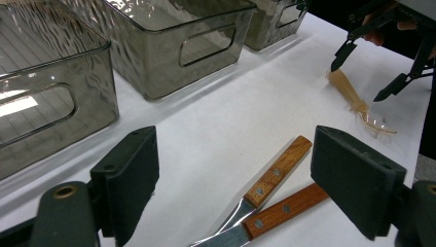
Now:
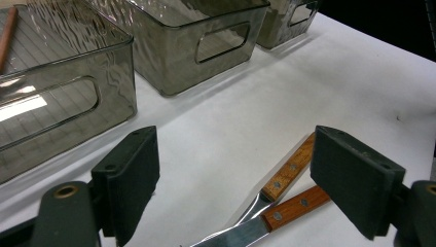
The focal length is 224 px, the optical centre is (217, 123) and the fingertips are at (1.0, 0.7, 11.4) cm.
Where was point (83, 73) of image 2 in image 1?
[57, 80]
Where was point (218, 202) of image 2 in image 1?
[200, 210]
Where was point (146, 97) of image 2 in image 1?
[129, 101]
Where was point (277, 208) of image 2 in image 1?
[258, 215]
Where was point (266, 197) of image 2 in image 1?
[249, 203]
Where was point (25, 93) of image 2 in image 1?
out of view
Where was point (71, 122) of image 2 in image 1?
[49, 129]
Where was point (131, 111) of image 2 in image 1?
[113, 116]
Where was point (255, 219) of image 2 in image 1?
[236, 227]
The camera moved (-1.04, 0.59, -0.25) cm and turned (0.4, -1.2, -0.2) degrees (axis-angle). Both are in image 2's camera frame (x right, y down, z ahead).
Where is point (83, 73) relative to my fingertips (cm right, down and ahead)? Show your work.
Match in image 1: (57, 80)
Lens distortion: small
With the camera's turn undone = (57, 80) rotated by (-0.4, 1.2, 0.2) degrees = (64, 82)
Disparity in x = 64 − 83 = -19 px
Pixels from centre = 64 − 217 = -153 px
Depth = (focal length × move right − pixels from centre × move ahead) ÷ disparity = (224 × (-1.04) − (-153) × (-0.25)) ÷ (-19) = (-232.96 − 38.25) ÷ (-19) = -271.21 ÷ (-19) = 14.3 cm
Right of the camera = (x − centre x) × depth ÷ focal length = (83 − 217) × 14.3 ÷ 224 = -8.6 cm
Down from the camera = (y − centre y) × depth ÷ focal length = (73 − 123) × 14.3 ÷ 224 = -3.2 cm
Offset = (right, down, depth) − fingertips = (-8.6, -3.2, 14.3) − (1.0, 0.7, 11.4) = (-9.6, -3.9, 2.9) cm
Between the fingers? no
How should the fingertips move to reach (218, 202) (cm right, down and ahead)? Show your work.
Match in image 1: (200, 210)
Lens distortion: small
With the camera's turn undone = (200, 210) rotated by (-0.4, 1.2, 0.2) degrees = (204, 212)
Disparity in x = 204 − 218 = -14 px
Pixels from centre = 204 − 217 = -13 px
Depth = (focal length × move right − pixels from centre × move ahead) ÷ disparity = (224 × (-1.04) − (-13) × (-0.25)) ÷ (-14) = (-232.96 − 3.25) ÷ (-14) = -236.21 ÷ (-14) = 16.9 cm
Right of the camera = (x − centre x) × depth ÷ focal length = (218 − 217) × 16.9 ÷ 224 = 0.1 cm
Down from the camera = (y − centre y) × depth ÷ focal length = (202 − 123) × 16.9 ÷ 224 = 6.0 cm
Offset = (right, down, depth) − fingertips = (0.1, 6.0, 16.9) − (1.0, 0.7, 11.4) = (-0.9, 5.3, 5.5) cm
Between the fingers? no
